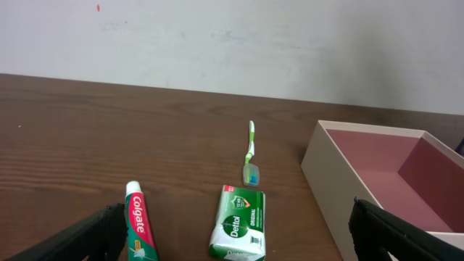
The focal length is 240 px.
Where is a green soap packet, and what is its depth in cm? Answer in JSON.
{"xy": [237, 243], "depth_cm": 23.7}
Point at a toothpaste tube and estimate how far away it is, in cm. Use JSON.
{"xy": [141, 240], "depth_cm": 23.6}
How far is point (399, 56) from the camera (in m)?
0.609
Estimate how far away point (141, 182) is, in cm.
32.4
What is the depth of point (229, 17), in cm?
52.4
